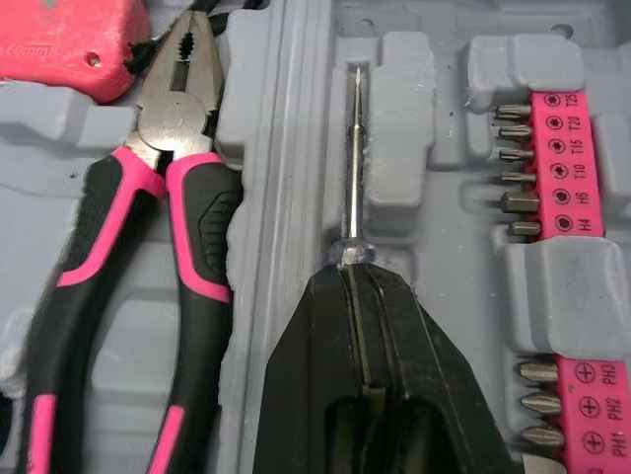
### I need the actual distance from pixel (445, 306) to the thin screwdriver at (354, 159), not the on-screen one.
0.049 metres

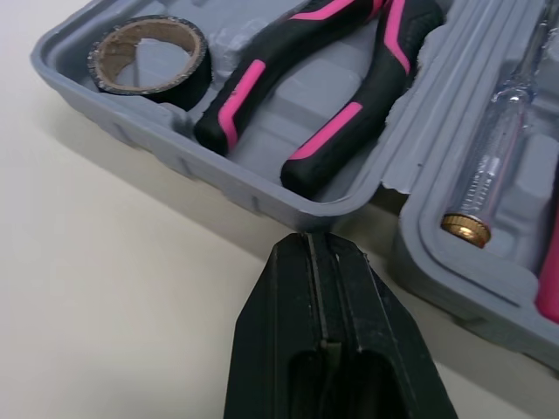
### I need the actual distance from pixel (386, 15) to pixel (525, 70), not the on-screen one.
0.052 metres

